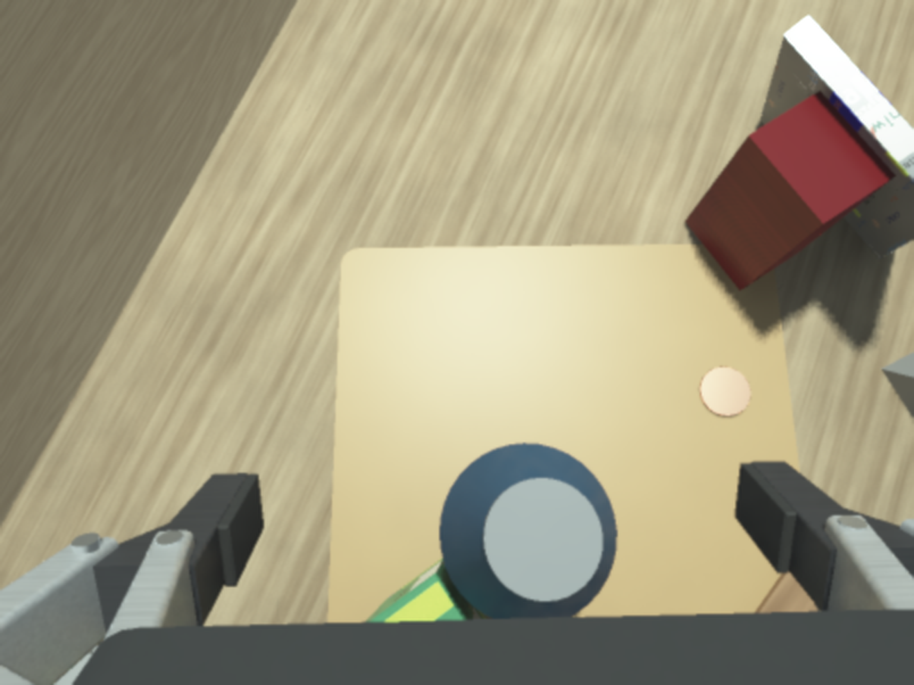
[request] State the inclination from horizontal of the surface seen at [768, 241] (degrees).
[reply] 90 degrees.
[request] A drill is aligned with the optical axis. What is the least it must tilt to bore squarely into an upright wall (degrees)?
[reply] 76 degrees.
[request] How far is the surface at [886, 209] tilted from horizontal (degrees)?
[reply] 69 degrees.
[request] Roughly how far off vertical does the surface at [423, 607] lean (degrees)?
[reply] 90 degrees.
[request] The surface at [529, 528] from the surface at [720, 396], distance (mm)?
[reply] 196 mm.
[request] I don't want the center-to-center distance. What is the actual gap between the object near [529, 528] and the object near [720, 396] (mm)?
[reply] 84 mm.
